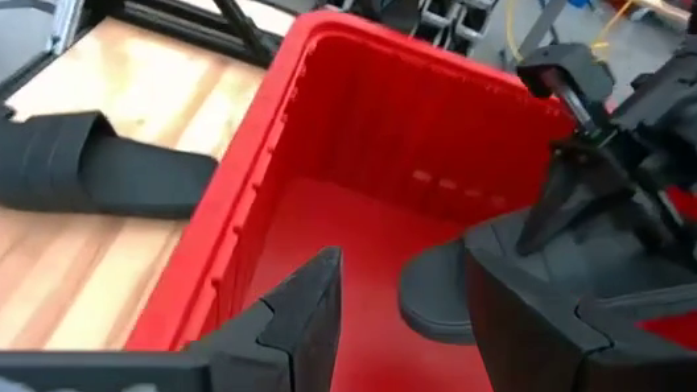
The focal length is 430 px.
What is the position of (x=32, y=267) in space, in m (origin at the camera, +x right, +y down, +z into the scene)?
(-0.272, 0.061, 0.374)

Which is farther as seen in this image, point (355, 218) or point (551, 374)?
point (355, 218)

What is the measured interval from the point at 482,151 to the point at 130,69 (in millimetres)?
456

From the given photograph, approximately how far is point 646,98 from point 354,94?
24.8 cm

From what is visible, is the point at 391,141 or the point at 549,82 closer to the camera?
the point at 549,82

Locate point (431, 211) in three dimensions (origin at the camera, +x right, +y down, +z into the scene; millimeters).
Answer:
(102, 20, 526)

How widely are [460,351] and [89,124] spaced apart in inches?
16.51

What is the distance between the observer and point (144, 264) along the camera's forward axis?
1.319 feet

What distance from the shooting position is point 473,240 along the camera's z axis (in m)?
0.301

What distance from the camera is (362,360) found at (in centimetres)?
39.7

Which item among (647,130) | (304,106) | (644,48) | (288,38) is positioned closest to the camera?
(647,130)

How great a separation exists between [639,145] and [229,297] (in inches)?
10.02

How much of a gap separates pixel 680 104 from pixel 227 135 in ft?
1.485

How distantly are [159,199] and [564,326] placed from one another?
1.372 ft

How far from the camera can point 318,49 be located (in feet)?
1.236

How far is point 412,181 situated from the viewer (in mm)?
495

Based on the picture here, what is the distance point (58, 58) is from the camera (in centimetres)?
53.8

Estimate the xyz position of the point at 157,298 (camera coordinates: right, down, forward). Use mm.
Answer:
(-81, 44, 185)

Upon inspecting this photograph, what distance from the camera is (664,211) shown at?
0.247 m

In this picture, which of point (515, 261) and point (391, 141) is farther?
point (391, 141)

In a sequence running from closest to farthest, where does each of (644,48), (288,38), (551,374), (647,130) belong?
(551,374) < (647,130) < (288,38) < (644,48)

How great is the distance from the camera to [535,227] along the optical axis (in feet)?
0.880

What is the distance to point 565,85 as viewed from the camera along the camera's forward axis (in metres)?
0.255
